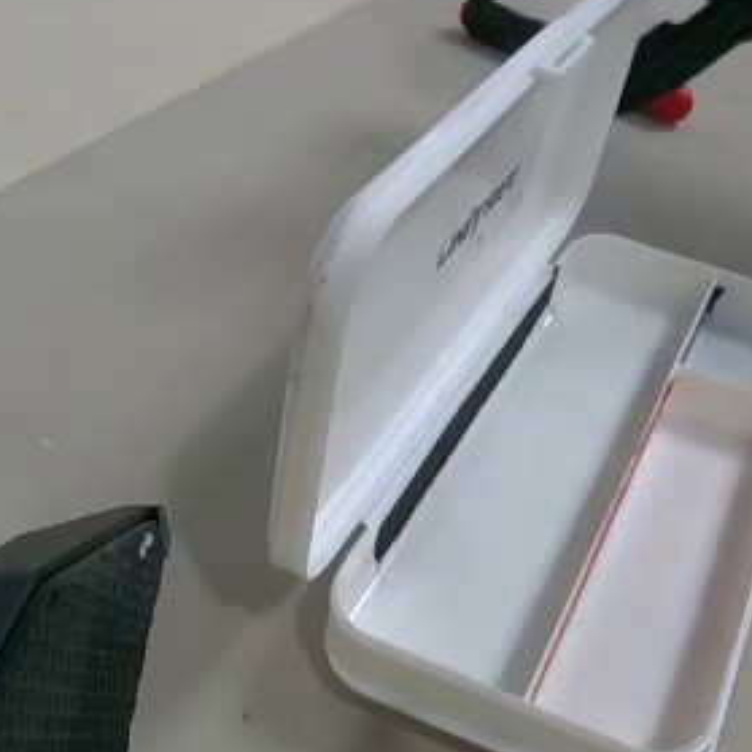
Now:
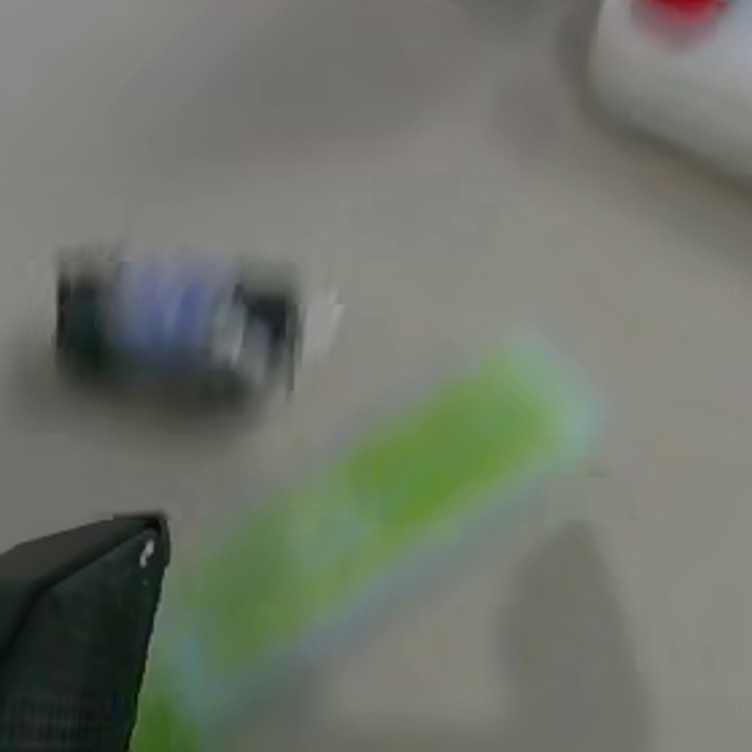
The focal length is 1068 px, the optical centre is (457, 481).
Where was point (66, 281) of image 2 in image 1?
out of view
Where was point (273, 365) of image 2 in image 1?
out of view
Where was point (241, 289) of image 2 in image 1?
out of view
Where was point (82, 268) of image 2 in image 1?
out of view
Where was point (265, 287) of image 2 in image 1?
out of view
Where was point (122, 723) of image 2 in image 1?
on the gripper
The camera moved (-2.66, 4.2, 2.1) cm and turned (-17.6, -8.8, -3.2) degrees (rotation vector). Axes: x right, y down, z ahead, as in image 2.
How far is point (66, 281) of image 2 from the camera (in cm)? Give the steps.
In image 1: out of view, so can't triangulate
Depth ≈ 16.4 cm
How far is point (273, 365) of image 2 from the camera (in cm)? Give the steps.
In image 1: out of view, so can't triangulate
Depth ≈ 16.1 cm
